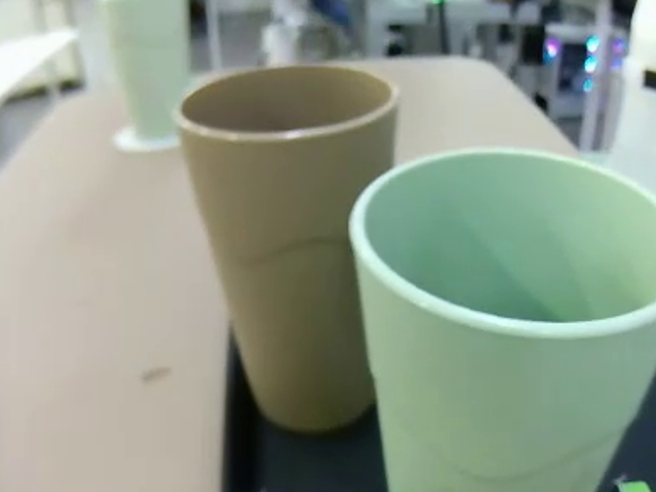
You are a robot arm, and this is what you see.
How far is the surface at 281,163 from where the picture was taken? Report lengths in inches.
Approximately 8.0 in.
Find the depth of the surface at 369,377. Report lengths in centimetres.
About 28.9 cm.
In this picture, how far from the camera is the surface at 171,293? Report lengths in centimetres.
It's about 39.8 cm away.
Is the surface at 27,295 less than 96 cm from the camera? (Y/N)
Y
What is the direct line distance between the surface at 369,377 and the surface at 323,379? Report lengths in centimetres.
It's about 3.0 cm.
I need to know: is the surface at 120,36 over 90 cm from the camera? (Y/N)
N
